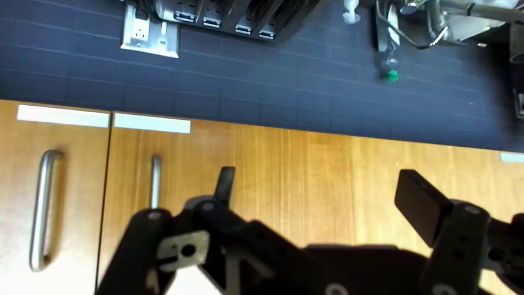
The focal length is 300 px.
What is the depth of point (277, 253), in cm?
8.4
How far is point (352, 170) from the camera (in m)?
0.410
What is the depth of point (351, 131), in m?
0.789
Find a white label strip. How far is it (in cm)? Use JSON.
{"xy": [31, 113], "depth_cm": 28.7}
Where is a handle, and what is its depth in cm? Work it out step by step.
Location: (37, 263)
Opposite edges: (33, 271), (52, 150)
Apparent size = sqrt((52 - 33)**2 + (271 - 150)**2) = 122 px
Actual size ~ 10.1 cm
Distance = focal length * actual size / apparent size = 300 * 10.1 / 122 = 24.8 cm
